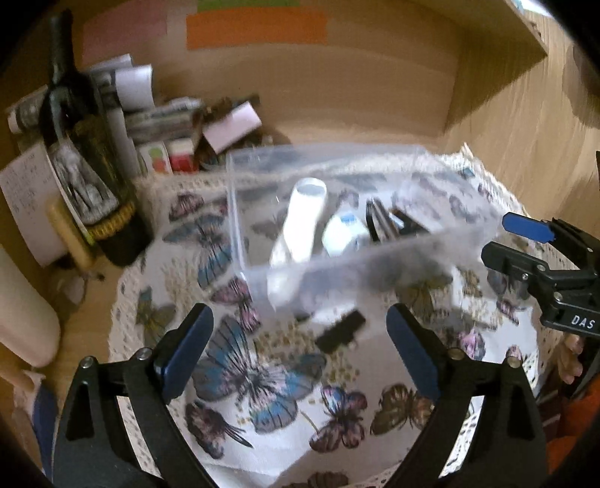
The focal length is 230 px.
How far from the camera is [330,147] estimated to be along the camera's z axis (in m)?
0.246

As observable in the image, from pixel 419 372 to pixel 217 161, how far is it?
0.296m

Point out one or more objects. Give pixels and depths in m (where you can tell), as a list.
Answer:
- butterfly-print cloth [270, 379]: 0.142 m
- dark wine bottle [86, 165]
- clear plastic bin [375, 255]
- white magnifier [300, 222]: 0.213 m

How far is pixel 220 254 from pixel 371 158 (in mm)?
215

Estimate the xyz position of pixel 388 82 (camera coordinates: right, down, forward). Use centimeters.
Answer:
(16.3, -29.5, 32.7)

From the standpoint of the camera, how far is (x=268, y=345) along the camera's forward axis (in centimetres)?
16.0

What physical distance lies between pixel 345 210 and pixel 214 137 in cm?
19.0

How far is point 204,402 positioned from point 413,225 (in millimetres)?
269

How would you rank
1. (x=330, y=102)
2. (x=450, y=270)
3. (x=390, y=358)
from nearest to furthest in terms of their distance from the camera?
(x=390, y=358), (x=450, y=270), (x=330, y=102)

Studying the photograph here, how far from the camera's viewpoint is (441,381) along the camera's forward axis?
0.184 feet

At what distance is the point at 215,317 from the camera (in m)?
0.171

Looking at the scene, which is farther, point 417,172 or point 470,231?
point 417,172

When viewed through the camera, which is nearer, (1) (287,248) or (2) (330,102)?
(1) (287,248)

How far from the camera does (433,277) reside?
0.207 meters

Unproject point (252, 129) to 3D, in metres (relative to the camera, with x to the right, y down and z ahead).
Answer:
(-0.063, -0.149, 0.273)

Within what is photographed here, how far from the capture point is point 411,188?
1.029 feet

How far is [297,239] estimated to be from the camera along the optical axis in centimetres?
20.0

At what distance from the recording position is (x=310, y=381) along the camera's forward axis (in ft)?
0.469
